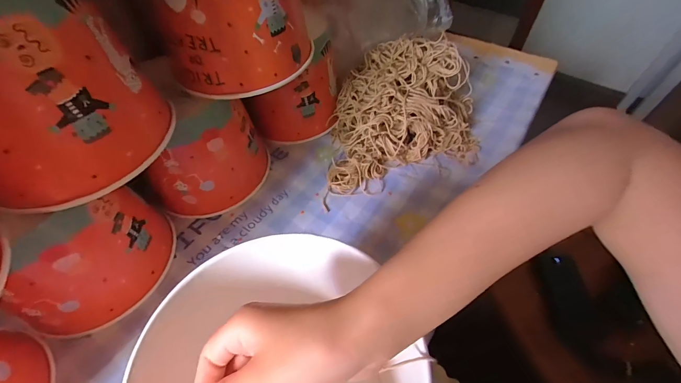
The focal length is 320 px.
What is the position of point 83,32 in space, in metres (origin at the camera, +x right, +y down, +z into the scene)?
(-0.171, -0.105, 0.212)

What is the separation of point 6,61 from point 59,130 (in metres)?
0.046

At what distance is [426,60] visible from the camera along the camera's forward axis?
432mm

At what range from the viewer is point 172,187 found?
1.205ft

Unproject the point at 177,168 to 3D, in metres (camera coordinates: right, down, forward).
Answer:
(-0.174, -0.024, 0.341)

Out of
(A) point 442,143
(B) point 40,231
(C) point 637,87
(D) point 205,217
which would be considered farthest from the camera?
(C) point 637,87

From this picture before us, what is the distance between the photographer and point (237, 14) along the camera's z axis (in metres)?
0.273

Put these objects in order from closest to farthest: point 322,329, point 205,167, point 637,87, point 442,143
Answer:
point 322,329
point 205,167
point 442,143
point 637,87

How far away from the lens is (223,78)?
1.018ft

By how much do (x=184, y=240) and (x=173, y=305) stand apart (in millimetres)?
192

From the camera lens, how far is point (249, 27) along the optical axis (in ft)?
0.929

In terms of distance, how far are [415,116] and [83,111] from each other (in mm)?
336

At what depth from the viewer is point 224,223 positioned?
39.2 centimetres

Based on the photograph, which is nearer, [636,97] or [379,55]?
[379,55]

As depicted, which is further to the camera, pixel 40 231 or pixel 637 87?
pixel 637 87

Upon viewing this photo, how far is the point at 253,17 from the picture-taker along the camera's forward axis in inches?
11.02

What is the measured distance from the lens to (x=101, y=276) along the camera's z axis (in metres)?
0.291

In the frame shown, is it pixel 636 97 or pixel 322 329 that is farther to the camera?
pixel 636 97

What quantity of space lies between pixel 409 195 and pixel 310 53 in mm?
206

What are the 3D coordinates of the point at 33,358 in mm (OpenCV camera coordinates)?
(-278, 151, 289)

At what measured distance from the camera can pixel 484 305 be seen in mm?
582

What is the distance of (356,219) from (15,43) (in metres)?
0.313

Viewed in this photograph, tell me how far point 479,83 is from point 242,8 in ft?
1.420
